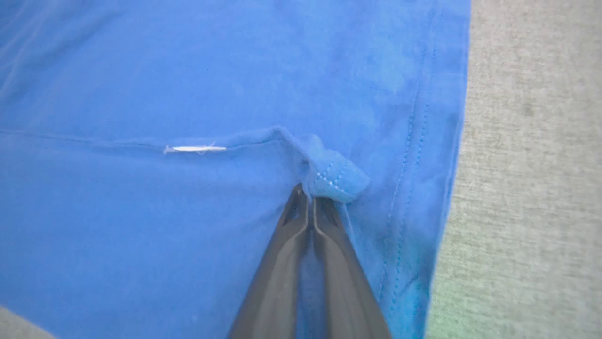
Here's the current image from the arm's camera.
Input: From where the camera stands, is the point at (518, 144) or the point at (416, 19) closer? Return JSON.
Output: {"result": "point at (518, 144)"}
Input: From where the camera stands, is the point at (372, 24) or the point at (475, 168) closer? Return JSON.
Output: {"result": "point at (475, 168)"}
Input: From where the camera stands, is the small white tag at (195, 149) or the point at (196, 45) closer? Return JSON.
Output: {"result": "small white tag at (195, 149)"}
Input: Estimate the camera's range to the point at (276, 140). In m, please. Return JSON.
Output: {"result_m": 0.10}
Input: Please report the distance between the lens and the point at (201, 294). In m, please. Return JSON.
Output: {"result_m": 0.09}
